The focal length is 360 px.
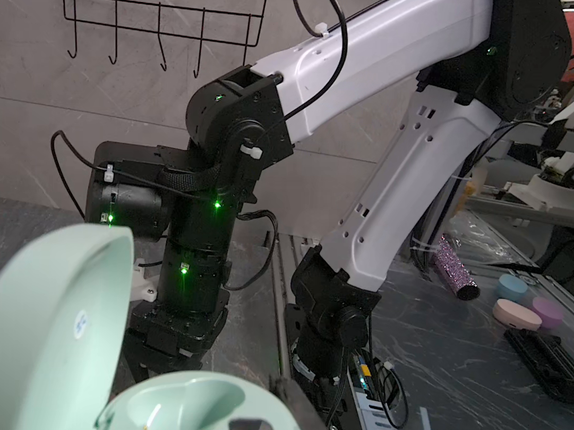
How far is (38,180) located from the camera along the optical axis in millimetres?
661

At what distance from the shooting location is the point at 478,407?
52.1 centimetres

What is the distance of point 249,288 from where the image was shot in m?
0.592

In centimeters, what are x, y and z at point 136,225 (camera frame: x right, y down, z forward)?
(-11.5, 0.7, 25.2)

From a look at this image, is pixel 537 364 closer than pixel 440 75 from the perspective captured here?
No

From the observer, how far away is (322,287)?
0.406 metres

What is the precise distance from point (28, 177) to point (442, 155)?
74.6cm

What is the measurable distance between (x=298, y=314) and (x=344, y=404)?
0.452 ft

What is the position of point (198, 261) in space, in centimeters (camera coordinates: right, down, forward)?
(-7.6, 3.6, 29.1)

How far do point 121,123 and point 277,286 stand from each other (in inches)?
16.09

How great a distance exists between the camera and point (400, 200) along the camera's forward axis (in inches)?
15.03

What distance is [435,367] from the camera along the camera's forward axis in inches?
22.16

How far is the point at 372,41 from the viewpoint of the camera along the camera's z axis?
0.946 feet

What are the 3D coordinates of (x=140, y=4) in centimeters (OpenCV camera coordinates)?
(-24.5, -33.2, 54.9)

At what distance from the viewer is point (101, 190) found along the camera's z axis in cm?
23.5

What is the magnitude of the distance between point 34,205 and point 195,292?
0.538 metres

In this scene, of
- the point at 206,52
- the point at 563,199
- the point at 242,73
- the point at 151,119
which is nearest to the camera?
the point at 242,73

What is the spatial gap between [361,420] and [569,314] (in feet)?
1.723

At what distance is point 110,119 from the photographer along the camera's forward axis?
62.6 centimetres

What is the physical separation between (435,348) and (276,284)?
0.799ft

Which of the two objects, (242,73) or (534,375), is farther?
(534,375)

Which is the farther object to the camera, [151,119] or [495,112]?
[151,119]

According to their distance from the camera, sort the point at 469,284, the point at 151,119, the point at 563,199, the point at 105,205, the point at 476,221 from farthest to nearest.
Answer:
the point at 563,199 > the point at 476,221 > the point at 469,284 > the point at 151,119 > the point at 105,205
